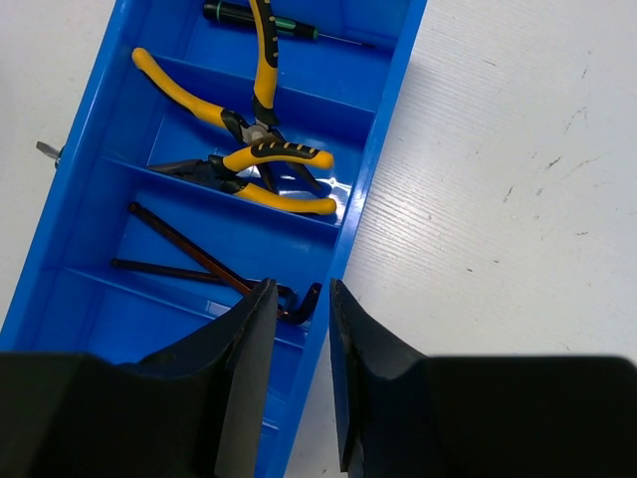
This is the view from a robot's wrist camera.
If a loop walks image rows from top to bottom, which of the screwdriver at x=229, y=14 or the pliers at x=255, y=133 does it hit first? Answer in JSON.
Answer:
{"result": "the screwdriver"}
If the pliers at x=255, y=133 were moved farther out on its current side of the gripper, which way would it go in the image, left or right? Answer in JSON.
Answer:
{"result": "left"}
Suppose the image is mirrored across its horizontal midline. Is the blue tray at x=74, y=303 then left or right of centre? Answer in JSON.
Answer:
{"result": "left"}
If you crop this photo from the bottom edge upward, is the screwdriver at x=229, y=14 the last of the two to be cut away, compared with the pliers at x=255, y=133? Answer in JSON.
Answer:
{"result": "yes"}
